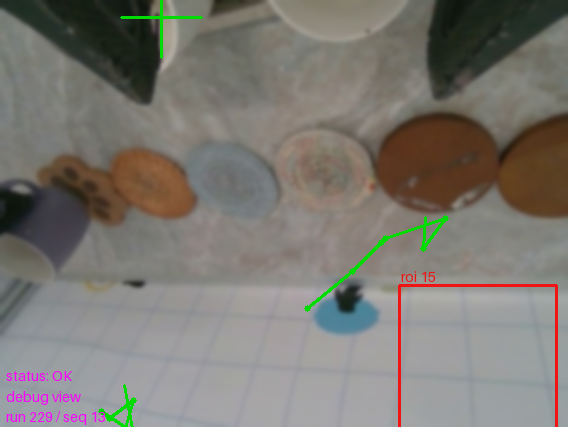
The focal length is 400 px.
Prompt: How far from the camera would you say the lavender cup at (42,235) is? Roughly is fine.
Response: 446 millimetres

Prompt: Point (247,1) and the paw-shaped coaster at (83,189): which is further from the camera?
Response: The paw-shaped coaster at (83,189)

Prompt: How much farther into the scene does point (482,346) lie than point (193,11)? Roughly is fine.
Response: 212 millimetres

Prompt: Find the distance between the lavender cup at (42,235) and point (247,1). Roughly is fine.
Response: 328 millimetres

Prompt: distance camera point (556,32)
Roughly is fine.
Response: 279 millimetres

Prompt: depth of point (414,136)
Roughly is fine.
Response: 353 millimetres

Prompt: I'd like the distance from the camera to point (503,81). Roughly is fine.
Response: 311 millimetres

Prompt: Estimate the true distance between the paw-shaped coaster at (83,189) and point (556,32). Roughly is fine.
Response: 529 millimetres

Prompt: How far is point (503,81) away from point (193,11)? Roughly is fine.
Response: 238 millimetres

